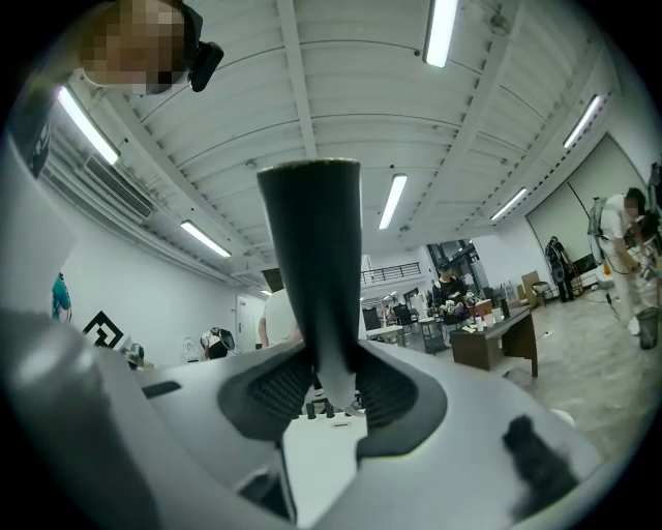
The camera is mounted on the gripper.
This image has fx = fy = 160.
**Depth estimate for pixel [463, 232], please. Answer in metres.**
Looking through the camera, pixel [463, 232] is about 3.81 m away.

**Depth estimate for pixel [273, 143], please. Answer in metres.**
Looking through the camera, pixel [273, 143] is about 1.44 m away.

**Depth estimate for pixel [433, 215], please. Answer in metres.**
Looking through the camera, pixel [433, 215] is about 3.19 m away.

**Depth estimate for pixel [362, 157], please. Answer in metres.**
Looking through the camera, pixel [362, 157] is about 1.80 m away.

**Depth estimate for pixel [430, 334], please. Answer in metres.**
Looking through the camera, pixel [430, 334] is about 2.95 m away.

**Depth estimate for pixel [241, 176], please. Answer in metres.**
Looking through the camera, pixel [241, 176] is about 1.74 m away.

